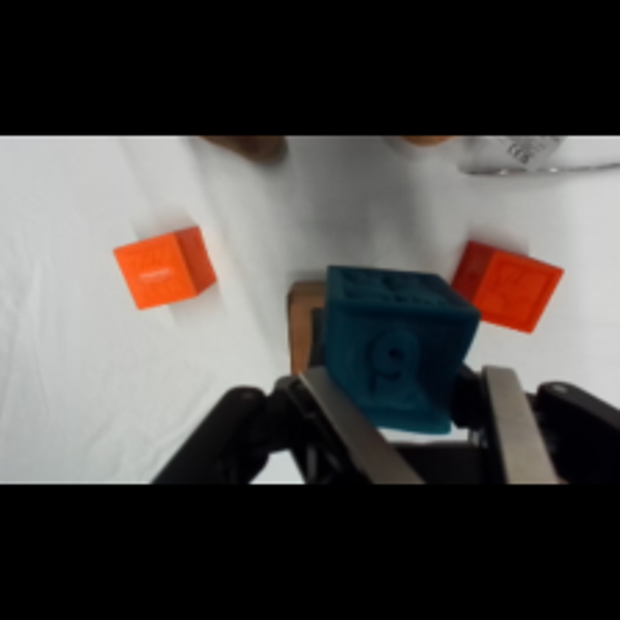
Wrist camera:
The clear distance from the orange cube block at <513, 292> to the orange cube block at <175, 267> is 8.4 in.
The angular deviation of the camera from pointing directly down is 18 deg.
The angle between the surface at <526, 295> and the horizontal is 1 deg.
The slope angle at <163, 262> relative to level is 3 deg.
